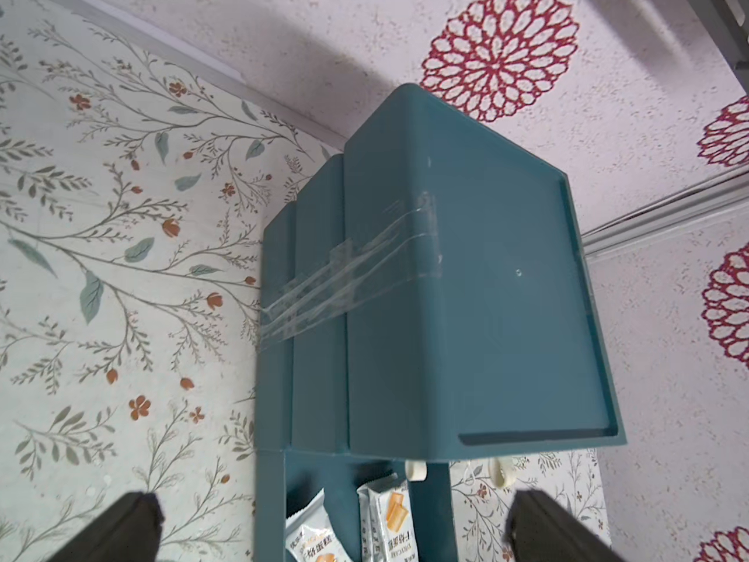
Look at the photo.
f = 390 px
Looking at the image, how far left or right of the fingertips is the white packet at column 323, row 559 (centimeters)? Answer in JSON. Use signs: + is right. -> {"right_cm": -1.8}
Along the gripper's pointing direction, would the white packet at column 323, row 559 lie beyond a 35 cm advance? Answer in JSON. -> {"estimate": false}
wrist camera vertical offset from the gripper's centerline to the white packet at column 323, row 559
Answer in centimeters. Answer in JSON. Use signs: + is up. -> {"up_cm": -26.0}
